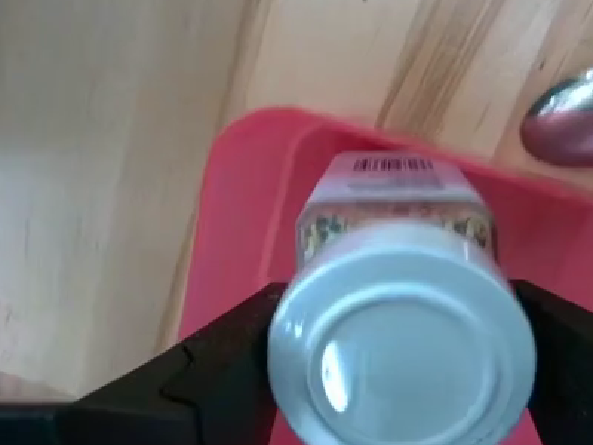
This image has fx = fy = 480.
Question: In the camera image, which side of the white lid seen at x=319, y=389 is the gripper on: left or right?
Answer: right

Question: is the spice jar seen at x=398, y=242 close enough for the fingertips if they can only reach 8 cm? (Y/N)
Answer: Y

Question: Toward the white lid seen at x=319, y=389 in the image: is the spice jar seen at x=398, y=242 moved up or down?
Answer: down

